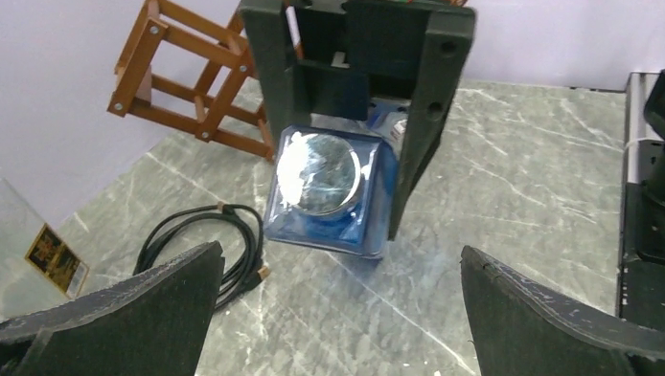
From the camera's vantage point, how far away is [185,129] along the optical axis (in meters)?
0.563

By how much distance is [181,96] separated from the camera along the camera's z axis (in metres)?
0.640

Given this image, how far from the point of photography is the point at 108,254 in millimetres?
552

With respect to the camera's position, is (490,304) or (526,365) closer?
(526,365)

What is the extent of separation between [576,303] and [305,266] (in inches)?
15.68

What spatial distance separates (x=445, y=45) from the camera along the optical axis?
0.622 feet

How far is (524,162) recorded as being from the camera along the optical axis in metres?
0.532

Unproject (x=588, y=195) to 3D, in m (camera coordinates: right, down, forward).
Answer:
(0.303, 0.009, 0.469)

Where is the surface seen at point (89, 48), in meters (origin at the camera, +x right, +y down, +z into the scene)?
(-0.352, -0.202, 0.627)

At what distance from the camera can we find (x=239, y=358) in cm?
40.3

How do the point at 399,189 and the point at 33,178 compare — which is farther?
the point at 33,178

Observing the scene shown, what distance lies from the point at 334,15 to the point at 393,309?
29.1cm

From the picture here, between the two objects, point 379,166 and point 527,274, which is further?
point 527,274

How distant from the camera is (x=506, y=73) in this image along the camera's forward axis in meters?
0.728

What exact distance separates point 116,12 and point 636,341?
756 millimetres

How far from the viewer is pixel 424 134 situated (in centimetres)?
21.8

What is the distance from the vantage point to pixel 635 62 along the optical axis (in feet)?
2.044

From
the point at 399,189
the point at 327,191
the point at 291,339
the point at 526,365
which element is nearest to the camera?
the point at 526,365

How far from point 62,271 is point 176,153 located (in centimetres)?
33.3

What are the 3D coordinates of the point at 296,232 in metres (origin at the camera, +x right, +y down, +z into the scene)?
(-0.017, 0.022, 0.203)

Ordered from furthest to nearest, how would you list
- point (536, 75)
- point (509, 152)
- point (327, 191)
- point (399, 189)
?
1. point (536, 75)
2. point (509, 152)
3. point (399, 189)
4. point (327, 191)

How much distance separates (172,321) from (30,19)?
0.618m

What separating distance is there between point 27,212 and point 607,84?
31.61 inches
